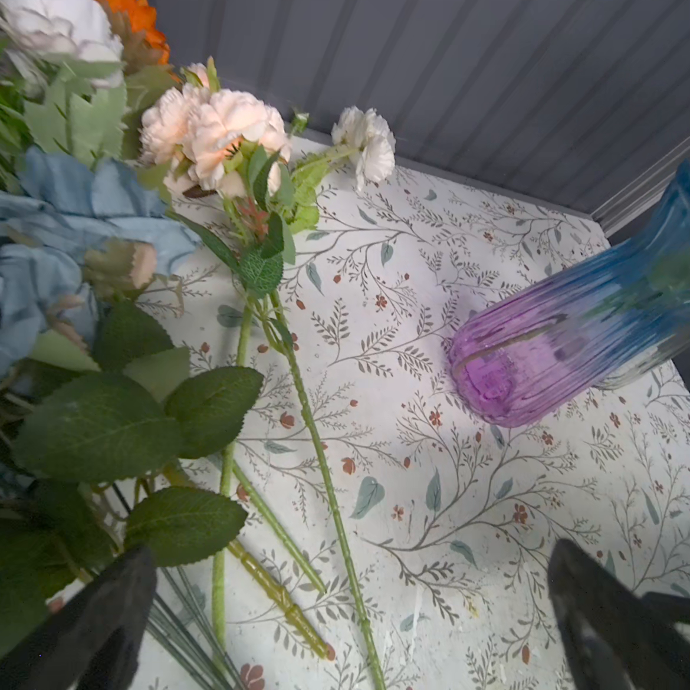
Query: Dragging the mouse pointer from the white flower at x=56, y=22 to the purple-blue vase in this image, which way would it move, right or left?
Result: right
Query: If this photo were turned upside down, would the purple-blue vase show up to the right or left of the white flower at x=56, y=22?
Result: left
Query: Towing the white flower at x=56, y=22 and the purple-blue vase away from the lens together, is the purple-blue vase the trailing one?
Result: no
Query: If this image loads line by line from the top down, which of the white flower at x=56, y=22 or the purple-blue vase appears on screen first?
Result: the white flower
